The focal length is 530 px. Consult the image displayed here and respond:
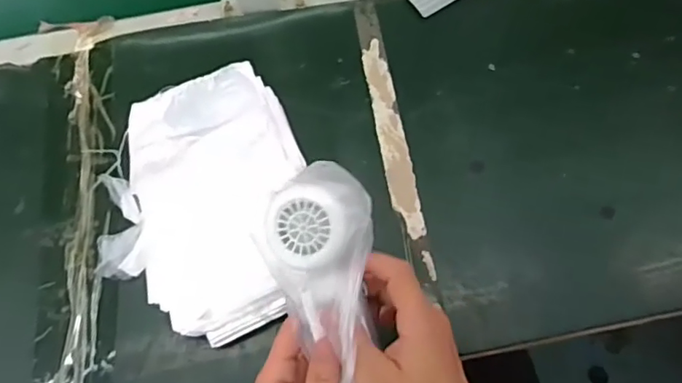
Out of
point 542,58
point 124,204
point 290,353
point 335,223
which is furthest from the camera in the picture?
point 542,58

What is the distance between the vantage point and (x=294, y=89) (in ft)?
1.89

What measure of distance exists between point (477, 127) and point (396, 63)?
0.12m

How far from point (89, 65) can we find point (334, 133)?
11.13 inches

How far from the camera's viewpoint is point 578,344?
1.11 metres

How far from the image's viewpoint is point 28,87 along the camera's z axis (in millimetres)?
634

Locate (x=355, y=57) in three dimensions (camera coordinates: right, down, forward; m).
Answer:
(0.017, -0.148, 0.584)

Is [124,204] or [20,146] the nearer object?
[124,204]

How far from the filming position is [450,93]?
1.841 ft

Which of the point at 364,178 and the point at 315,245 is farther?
the point at 364,178

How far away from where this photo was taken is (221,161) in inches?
19.21

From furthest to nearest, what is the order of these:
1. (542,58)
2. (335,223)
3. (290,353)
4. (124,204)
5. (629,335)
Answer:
(629,335) > (542,58) > (124,204) > (290,353) > (335,223)

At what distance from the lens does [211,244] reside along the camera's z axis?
19.12 inches

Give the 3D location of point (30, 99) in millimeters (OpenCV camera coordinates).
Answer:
(-339, -102, 628)

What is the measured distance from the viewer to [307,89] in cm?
57.8

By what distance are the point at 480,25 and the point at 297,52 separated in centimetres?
20.4

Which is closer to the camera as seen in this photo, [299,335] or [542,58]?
[299,335]

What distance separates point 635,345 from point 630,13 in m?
0.79

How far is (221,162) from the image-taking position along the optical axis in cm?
48.7

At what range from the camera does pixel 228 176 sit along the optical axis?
48.6 cm

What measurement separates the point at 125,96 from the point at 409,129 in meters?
0.30

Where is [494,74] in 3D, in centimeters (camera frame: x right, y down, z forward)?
(16.7, -12.7, 56.2)

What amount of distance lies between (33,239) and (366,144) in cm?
34.0
